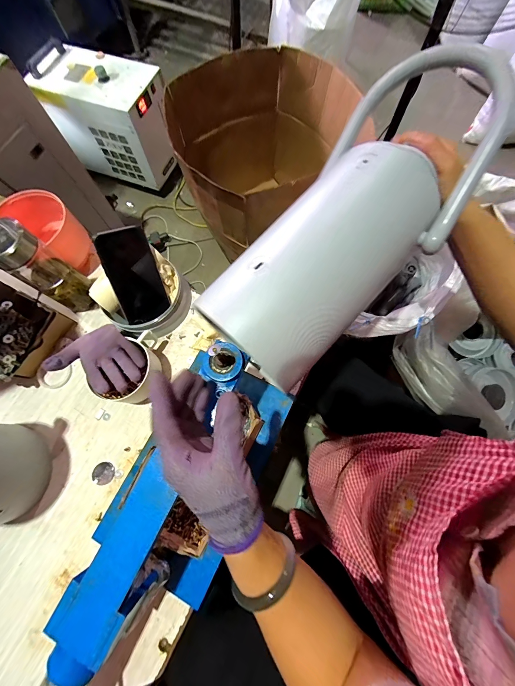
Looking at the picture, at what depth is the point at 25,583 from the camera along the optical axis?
17.43 inches

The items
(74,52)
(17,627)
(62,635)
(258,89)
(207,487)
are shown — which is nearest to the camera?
(207,487)

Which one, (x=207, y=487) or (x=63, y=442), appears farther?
(x=63, y=442)

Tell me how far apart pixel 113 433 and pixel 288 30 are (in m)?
1.81

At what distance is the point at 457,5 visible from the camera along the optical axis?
0.77 metres

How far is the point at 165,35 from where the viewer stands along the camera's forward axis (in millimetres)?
1915

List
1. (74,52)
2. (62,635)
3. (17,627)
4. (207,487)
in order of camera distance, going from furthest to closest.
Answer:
(74,52), (17,627), (62,635), (207,487)

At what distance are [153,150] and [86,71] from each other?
34.9 centimetres

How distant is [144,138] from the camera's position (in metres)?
1.29

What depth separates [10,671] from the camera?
1.334 ft

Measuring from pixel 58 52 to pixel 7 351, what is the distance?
1.58 m

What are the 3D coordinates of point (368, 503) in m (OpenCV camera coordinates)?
(0.189, 0.273, 0.473)

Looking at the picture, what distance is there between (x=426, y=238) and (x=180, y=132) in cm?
111.3

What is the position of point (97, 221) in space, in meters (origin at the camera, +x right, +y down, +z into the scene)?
(-0.645, -0.487, 1.117)

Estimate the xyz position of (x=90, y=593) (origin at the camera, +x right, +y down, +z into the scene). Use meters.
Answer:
(-0.176, 0.264, 0.293)

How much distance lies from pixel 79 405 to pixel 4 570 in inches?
10.68

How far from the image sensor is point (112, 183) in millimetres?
1506

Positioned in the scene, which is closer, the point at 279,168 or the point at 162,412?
the point at 162,412

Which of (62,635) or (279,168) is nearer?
(62,635)

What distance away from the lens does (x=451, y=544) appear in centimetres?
25.2

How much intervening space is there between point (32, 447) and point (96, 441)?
0.10m

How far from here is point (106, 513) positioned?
46.8cm

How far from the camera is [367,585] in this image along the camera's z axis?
0.42m
